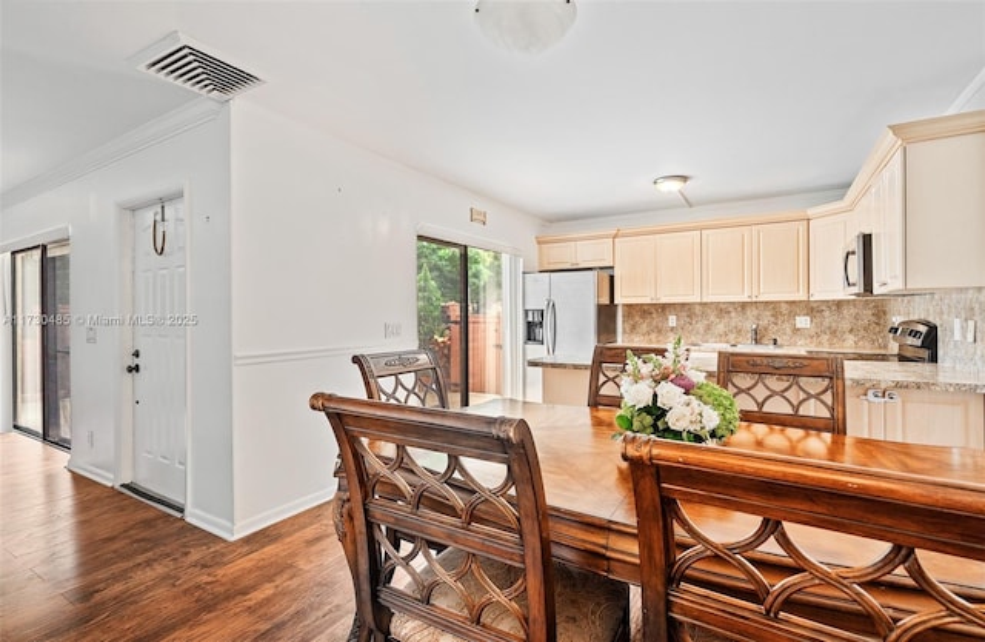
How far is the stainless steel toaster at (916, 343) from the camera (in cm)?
314.1
